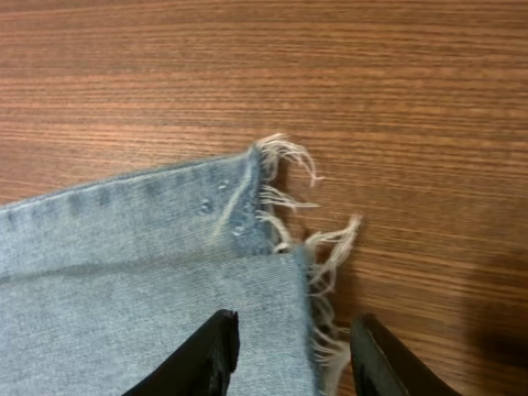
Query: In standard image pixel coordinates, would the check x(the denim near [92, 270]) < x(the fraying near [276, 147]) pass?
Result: yes
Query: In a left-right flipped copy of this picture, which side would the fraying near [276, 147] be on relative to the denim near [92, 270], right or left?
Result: left
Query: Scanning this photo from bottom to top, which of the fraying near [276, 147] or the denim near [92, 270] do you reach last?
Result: the fraying
